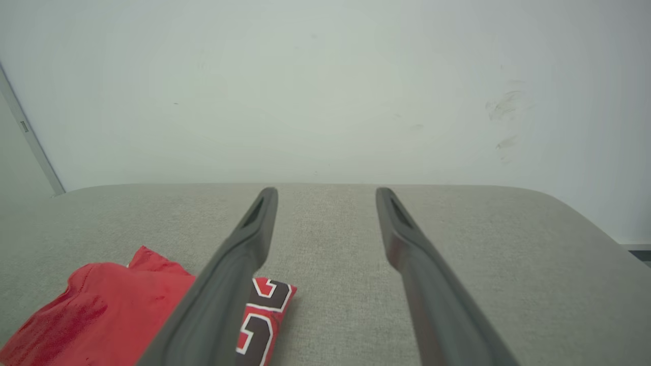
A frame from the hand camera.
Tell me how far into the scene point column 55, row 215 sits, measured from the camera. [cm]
45.6cm
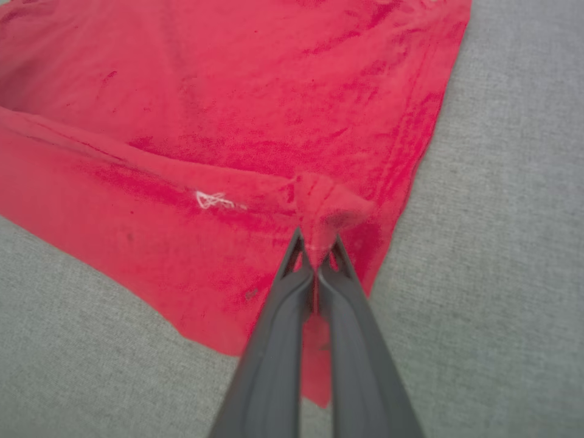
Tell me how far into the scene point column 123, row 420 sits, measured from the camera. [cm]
15.2cm
